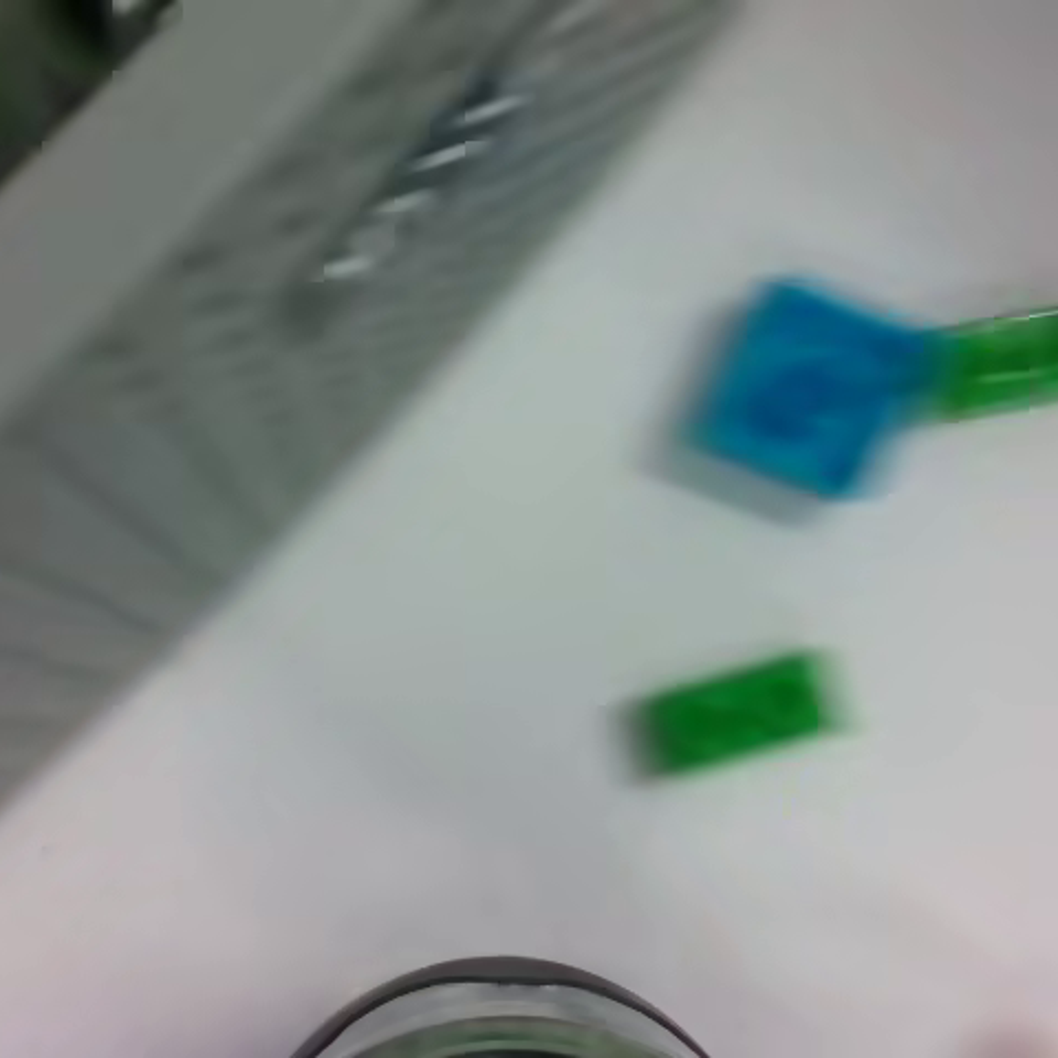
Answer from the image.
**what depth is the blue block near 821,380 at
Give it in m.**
0.239 m.

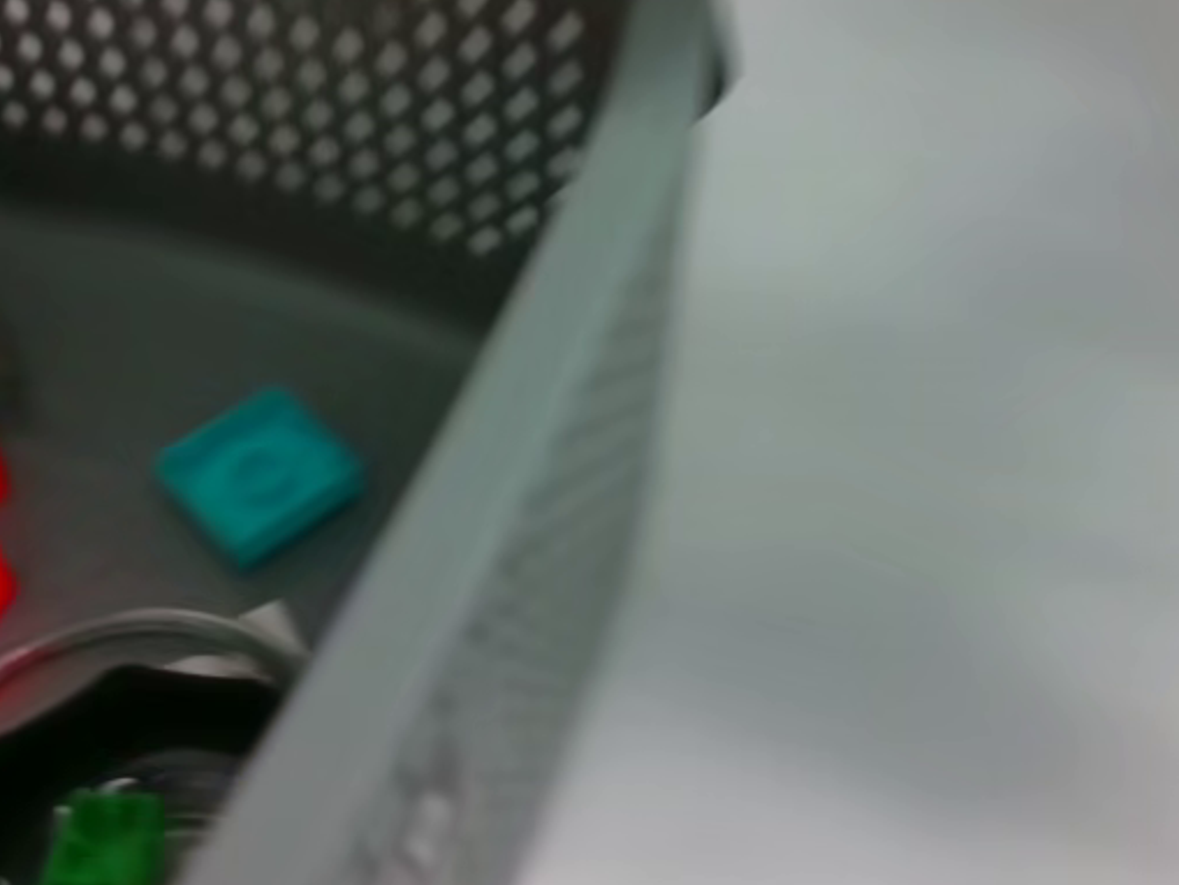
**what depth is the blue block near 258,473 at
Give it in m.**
0.307 m.

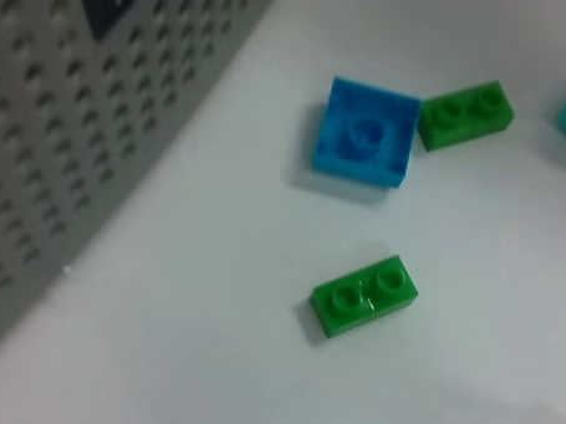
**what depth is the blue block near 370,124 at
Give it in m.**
0.260 m.

